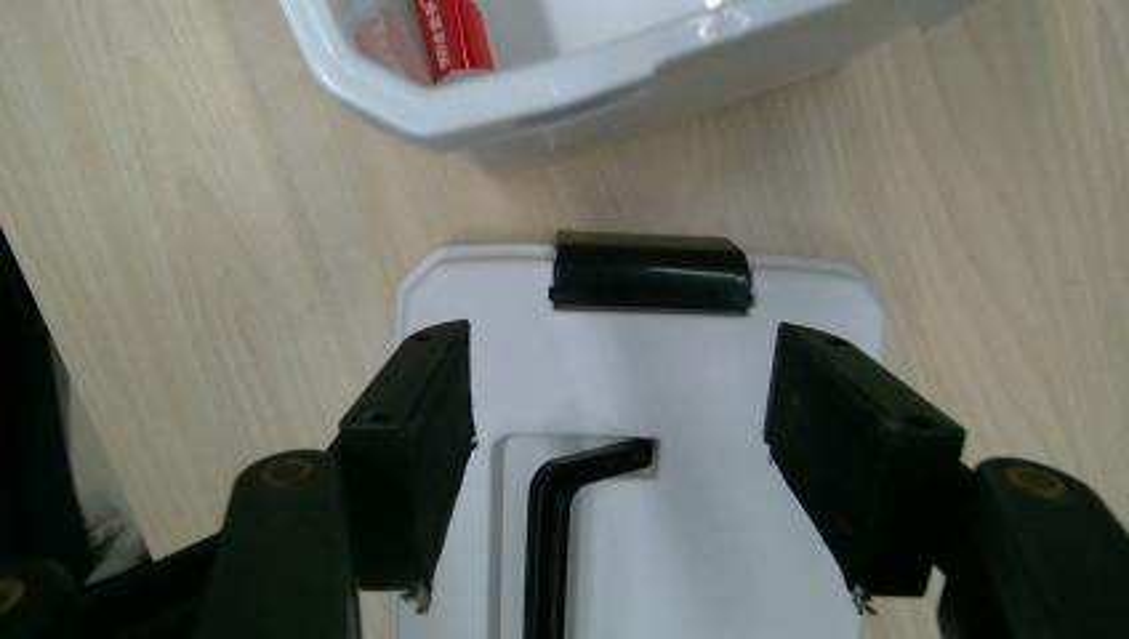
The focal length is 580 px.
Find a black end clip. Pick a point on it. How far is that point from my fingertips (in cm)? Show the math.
Where the fingertips would meet: at (609, 353), depth ~ 11.2 cm
Black end clip: at (653, 275), depth ~ 19.6 cm
Forward = object depth - fingertip depth = 19.6 - 11.2 = 8.4 cm
Right of the fingertips ~ 2.2 cm
Down from the fingertips ~ -2.1 cm
Distance = sqrt(forward**2 + right**2 + down**2) = sqrt(8.4**2 + 2.2**2 + (-2.1)**2) = 8.9 cm
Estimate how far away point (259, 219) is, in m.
0.216
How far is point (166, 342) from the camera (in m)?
0.219
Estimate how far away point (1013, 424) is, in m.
0.243
